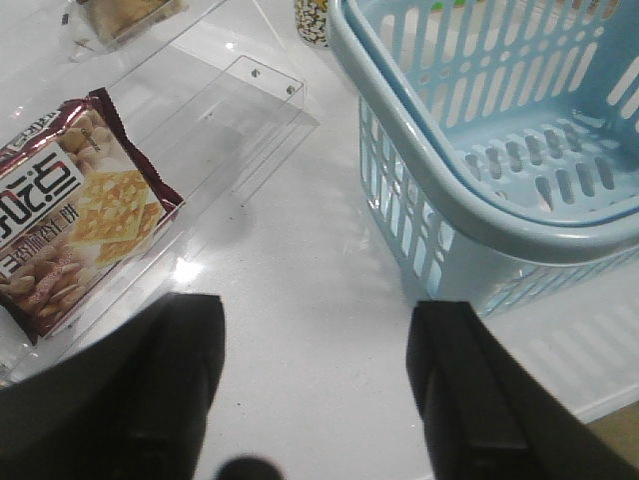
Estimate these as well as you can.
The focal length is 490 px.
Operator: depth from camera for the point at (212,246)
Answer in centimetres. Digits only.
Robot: 41.5
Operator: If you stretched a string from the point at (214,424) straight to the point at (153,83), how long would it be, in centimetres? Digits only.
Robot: 36.0
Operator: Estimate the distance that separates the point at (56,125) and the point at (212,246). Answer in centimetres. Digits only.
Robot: 15.0
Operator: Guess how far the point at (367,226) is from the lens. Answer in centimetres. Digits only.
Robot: 42.7
